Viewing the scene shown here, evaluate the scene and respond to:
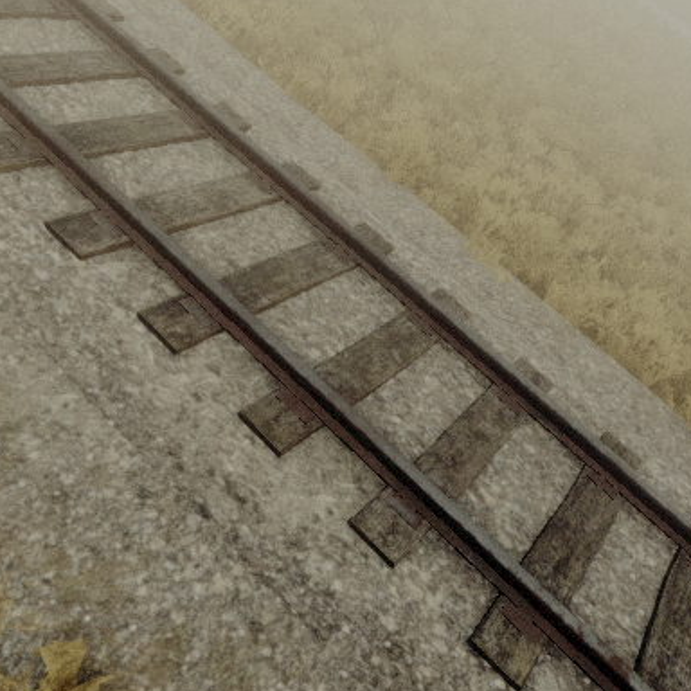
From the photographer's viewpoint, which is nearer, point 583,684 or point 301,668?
point 301,668

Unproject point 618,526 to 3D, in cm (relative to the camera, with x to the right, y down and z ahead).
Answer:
(213, 141, 419)

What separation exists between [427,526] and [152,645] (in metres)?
1.70

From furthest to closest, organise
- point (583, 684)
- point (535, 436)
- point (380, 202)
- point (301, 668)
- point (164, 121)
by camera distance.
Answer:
point (380, 202)
point (164, 121)
point (535, 436)
point (583, 684)
point (301, 668)

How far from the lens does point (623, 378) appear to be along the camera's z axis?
5830mm

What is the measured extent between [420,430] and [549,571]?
1.32m

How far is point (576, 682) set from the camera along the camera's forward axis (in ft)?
10.6

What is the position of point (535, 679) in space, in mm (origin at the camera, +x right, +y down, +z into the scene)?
(1128, 1985, 3157)

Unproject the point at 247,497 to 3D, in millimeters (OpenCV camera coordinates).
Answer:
(-576, 926, 3451)

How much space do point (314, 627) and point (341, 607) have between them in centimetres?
18

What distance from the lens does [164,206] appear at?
4.86 metres

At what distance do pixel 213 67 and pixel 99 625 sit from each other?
6275 millimetres

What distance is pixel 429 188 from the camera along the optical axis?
8043 mm

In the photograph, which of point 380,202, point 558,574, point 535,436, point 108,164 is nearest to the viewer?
point 558,574

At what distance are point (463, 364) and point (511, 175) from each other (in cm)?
567

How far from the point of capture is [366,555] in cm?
338

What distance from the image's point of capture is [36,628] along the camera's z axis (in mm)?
2825

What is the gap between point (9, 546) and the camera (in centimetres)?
301

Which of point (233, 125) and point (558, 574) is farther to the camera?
point (233, 125)

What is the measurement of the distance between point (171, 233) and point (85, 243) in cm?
67

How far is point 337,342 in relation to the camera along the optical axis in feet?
14.9

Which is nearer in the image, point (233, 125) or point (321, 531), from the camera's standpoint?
point (321, 531)

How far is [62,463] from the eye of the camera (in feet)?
11.0
